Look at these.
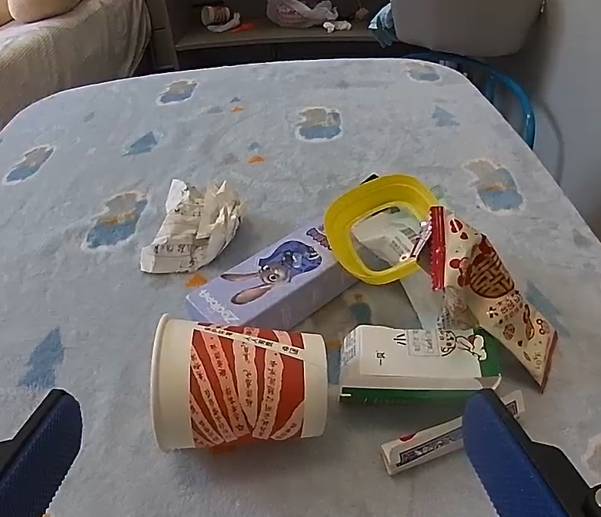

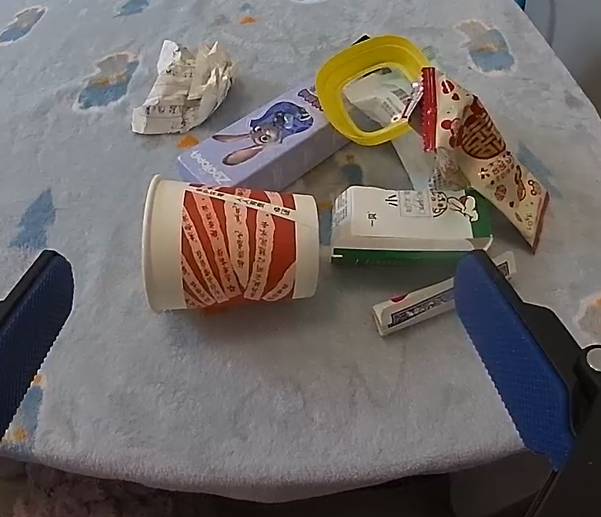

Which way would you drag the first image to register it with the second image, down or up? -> up
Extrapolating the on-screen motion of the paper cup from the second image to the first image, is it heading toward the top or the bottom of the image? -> the bottom
